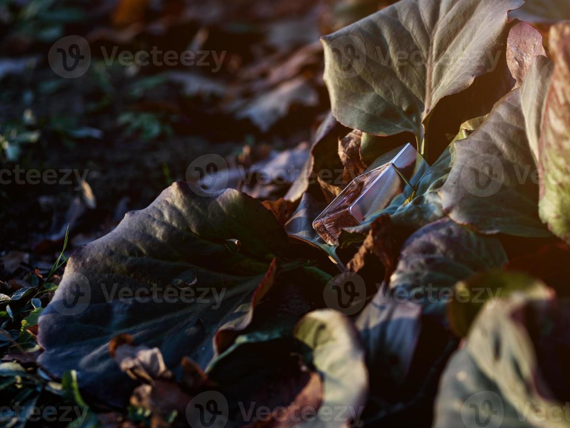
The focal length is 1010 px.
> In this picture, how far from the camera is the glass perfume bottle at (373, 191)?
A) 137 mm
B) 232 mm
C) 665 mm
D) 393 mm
C
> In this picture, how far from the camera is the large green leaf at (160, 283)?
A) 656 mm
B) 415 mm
A
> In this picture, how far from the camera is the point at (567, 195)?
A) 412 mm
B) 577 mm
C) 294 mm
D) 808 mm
B
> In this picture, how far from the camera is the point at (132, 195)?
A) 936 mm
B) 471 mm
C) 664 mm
A
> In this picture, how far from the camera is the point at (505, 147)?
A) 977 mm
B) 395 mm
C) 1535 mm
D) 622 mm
D
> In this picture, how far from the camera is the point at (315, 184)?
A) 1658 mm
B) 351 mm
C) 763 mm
C
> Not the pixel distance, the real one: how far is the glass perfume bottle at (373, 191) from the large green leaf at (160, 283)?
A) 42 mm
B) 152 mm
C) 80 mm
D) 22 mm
B
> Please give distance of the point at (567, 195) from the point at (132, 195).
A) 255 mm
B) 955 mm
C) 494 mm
C
